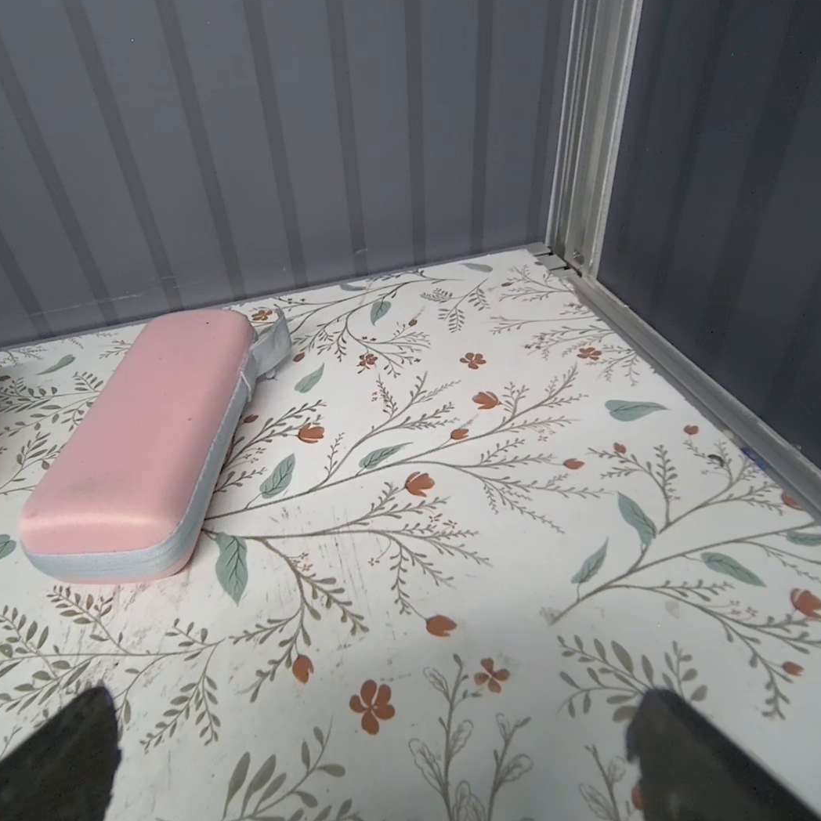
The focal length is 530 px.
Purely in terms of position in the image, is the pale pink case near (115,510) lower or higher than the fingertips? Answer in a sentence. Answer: In the image, the pale pink case near (115,510) appears higher than the fingertips.
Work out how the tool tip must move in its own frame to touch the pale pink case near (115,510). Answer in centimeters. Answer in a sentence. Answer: It's 11.5 cm to the left, 4.5 cm down and 12.1 cm forward in the gripper's frame.
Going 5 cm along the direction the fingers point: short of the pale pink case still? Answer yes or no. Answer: yes
